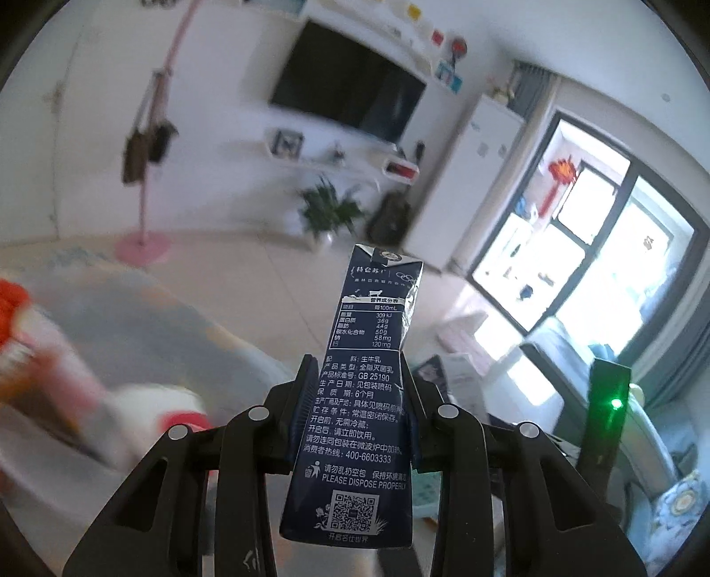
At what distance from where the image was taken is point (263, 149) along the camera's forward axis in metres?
1.445

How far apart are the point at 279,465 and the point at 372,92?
76.95 inches

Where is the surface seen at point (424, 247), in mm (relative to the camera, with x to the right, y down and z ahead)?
(626, -412, 2415)

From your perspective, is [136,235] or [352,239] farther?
[352,239]

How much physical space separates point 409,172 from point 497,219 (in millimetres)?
970

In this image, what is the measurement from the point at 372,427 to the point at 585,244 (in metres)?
3.786

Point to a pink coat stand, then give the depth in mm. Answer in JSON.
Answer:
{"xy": [144, 177], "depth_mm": 929}

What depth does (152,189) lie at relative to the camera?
1.194 m

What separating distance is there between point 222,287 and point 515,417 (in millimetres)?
1455

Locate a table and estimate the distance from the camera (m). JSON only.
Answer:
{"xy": [147, 328], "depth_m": 0.196}

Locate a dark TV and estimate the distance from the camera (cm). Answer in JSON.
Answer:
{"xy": [350, 95], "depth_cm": 140.7}

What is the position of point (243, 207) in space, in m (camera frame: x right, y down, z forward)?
(-0.743, -0.567, 1.641)

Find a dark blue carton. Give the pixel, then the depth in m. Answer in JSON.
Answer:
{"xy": [362, 394], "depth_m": 0.089}

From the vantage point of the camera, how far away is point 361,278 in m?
0.130

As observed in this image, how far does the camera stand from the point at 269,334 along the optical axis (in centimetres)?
119.4

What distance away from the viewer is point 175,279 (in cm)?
117.8

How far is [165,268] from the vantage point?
3.919 ft

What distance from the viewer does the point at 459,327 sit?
1103 mm

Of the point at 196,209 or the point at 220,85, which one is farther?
the point at 196,209

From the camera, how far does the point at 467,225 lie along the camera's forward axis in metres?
2.214

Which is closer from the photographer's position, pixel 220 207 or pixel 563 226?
pixel 220 207
